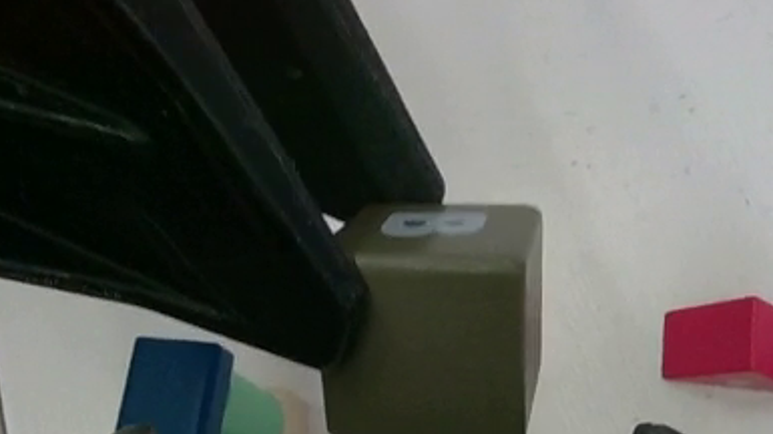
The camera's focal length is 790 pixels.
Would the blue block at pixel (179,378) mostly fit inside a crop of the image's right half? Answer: no
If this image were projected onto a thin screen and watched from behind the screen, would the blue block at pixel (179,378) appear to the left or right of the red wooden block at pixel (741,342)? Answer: right
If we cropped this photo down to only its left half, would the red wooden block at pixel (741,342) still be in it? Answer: no
